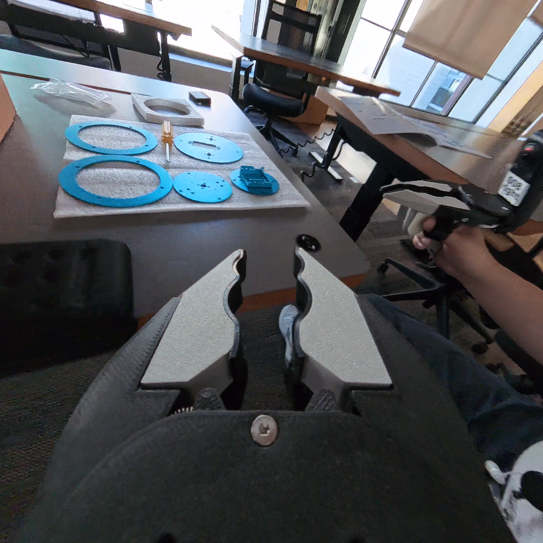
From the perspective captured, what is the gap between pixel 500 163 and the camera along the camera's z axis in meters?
0.66

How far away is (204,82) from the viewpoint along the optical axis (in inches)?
110.38

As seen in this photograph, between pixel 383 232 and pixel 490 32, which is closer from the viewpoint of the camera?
pixel 383 232

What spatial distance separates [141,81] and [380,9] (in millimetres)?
4439

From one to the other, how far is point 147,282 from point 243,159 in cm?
31.1

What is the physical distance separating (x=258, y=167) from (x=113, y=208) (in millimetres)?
250

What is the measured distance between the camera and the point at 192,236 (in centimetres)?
25.9

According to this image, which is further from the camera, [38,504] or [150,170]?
[150,170]

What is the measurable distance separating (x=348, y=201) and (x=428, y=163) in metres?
1.57

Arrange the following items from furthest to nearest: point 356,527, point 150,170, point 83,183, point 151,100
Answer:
point 151,100 > point 150,170 > point 83,183 > point 356,527

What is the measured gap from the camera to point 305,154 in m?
2.49

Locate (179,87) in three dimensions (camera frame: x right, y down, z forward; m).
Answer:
(-0.259, -0.517, 0.640)

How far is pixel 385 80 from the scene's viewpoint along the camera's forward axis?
3868 mm

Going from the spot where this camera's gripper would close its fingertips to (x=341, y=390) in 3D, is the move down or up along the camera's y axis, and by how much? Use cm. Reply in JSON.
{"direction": "down", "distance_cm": 4.7}

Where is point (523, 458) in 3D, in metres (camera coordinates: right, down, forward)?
(0.276, 0.205, 0.250)

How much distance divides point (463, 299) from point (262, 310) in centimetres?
118.8

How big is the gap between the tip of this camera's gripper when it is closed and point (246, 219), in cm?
16.4

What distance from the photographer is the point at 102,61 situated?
4.396 feet

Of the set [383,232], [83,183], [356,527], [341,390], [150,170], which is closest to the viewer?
[356,527]

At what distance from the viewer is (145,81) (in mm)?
600

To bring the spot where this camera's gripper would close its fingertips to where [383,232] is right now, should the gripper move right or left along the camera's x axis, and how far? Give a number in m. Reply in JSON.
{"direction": "right", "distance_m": 0.874}

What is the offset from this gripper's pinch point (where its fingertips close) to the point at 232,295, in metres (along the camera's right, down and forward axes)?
(-0.017, 0.025, -0.052)

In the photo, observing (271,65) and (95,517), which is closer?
(95,517)

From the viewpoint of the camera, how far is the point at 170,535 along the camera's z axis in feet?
0.12

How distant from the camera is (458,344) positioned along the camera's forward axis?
3.959 feet

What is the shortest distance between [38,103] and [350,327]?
1.931 feet

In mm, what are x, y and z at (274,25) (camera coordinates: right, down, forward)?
(27, -2037, 1883)
